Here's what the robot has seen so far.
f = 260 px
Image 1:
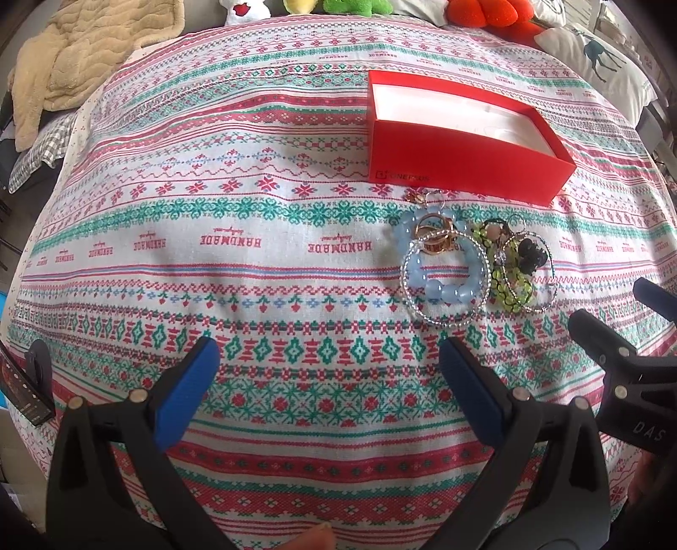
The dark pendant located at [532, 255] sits 14.0 centimeters from the camera.
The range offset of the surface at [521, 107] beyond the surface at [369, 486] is 7.2 centimeters.
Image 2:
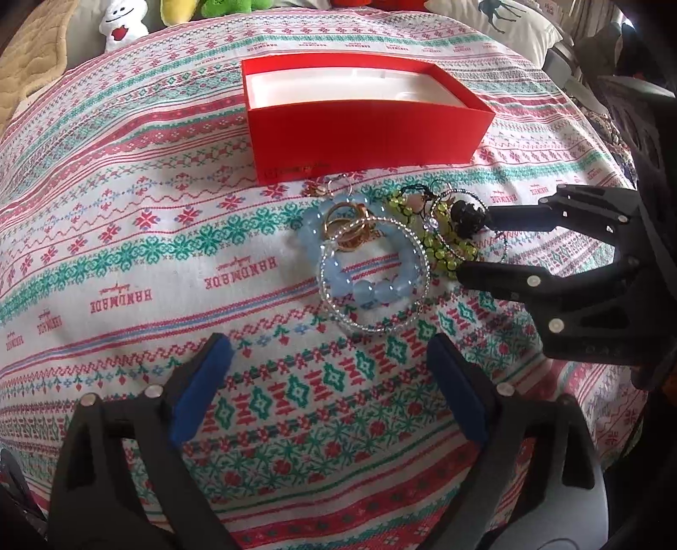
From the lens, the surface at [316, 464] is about 8.6 centimeters away.
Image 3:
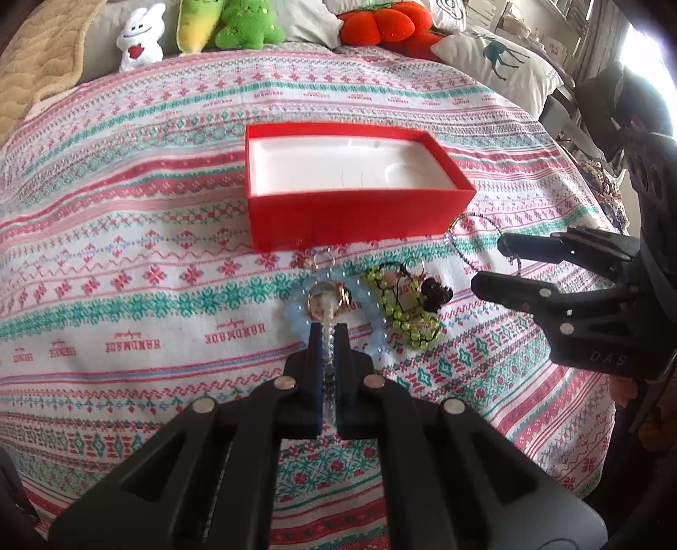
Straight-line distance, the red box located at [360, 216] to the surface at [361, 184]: 3.3 centimeters.
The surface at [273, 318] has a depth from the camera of 16.4 centimeters.
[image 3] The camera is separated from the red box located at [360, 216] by 18.0 centimeters.
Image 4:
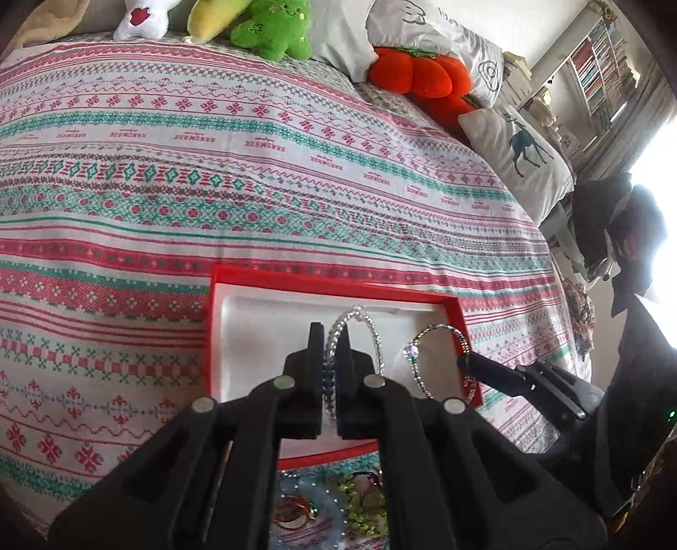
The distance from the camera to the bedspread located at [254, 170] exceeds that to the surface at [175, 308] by 7.5 centimeters.
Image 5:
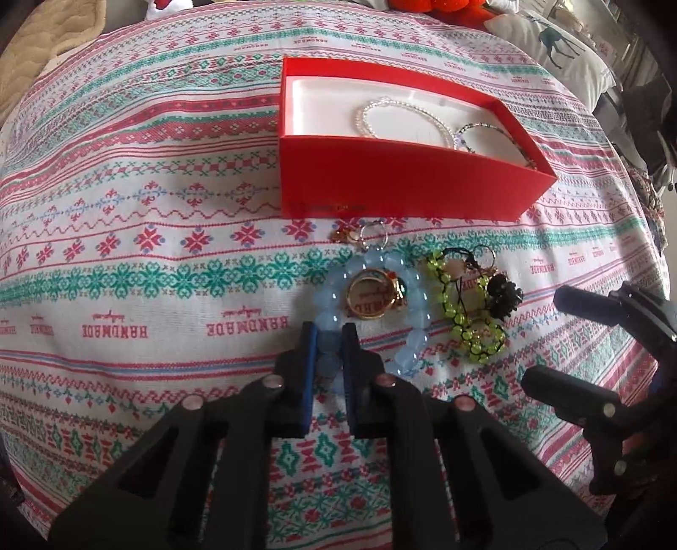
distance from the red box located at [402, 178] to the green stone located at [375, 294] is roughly 5.9 centimeters
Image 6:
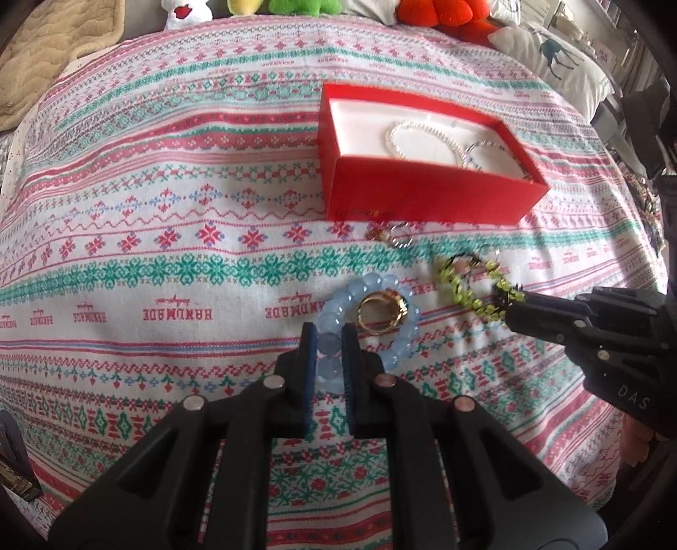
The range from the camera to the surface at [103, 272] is 11.6 centimeters.
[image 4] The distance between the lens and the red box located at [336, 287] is 14.7 centimeters.
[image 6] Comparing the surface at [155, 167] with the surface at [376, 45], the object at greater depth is the surface at [376, 45].
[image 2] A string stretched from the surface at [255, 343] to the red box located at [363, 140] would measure 13.2 centimeters.
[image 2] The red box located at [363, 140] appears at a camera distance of 14.8 centimeters.
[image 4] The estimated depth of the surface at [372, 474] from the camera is 13.8 centimeters.
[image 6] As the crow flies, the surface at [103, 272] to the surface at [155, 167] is 9.0 centimeters.
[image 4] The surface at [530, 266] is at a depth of 39.0 centimeters.
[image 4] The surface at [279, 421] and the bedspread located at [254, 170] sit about 20.9 centimeters from each other.
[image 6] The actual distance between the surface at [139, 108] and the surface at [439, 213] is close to 30.6 centimeters.
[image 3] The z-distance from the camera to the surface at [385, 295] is 18.5 centimeters.
